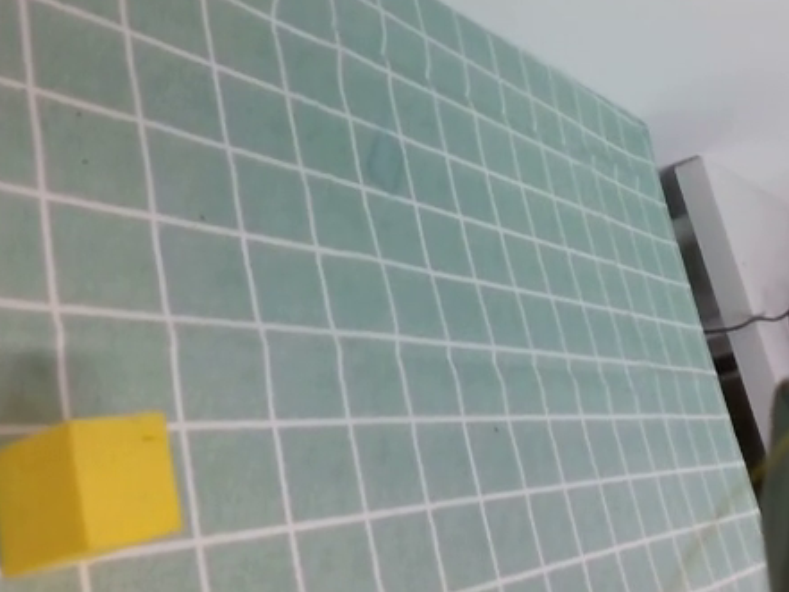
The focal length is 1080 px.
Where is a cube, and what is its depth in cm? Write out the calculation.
Pixel: (81, 489)
Edges: (67, 423), (97, 554)
Size in pixels = sqrt((97 - 67)^2 + (554 - 423)^2) = 134 px
Actual size ≈ 3.9 cm
Depth = focal length * actual size / size in pixels = 1080 * 3.9 / 134 = 31.4 cm
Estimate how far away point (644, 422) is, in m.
0.776
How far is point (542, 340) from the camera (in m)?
0.691
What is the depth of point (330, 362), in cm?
50.8
